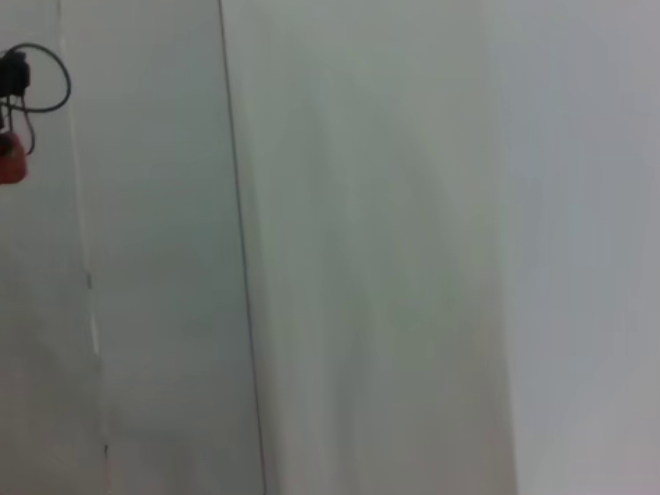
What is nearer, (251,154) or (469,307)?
(469,307)

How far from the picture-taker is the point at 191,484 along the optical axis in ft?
6.767

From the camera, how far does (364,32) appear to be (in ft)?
3.853

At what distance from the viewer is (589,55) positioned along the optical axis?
64.1 centimetres

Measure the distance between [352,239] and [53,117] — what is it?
40.28 inches

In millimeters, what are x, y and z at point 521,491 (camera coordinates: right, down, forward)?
(182, 233, 814)

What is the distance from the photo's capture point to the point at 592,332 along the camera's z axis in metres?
0.681

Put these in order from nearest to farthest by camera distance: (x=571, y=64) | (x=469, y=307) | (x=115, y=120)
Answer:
1. (x=571, y=64)
2. (x=469, y=307)
3. (x=115, y=120)

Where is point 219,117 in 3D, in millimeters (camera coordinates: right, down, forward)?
(-265, -312, 2026)

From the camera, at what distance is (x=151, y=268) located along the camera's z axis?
2.034 m

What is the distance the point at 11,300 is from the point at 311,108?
100.5 centimetres

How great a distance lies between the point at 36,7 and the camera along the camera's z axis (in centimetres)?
202.3

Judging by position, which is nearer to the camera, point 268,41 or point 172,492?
point 268,41

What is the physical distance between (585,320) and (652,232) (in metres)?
0.111

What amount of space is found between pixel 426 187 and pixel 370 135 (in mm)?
176

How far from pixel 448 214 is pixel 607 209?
0.376 m

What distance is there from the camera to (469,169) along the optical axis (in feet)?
3.141

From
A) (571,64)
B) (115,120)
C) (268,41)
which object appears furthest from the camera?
(115,120)

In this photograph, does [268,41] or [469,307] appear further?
[268,41]

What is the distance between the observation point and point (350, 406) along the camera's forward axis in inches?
54.94

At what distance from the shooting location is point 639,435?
64.4 cm

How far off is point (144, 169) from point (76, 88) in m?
0.248

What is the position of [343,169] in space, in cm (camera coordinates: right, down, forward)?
(2.2, -12.1, 130.6)
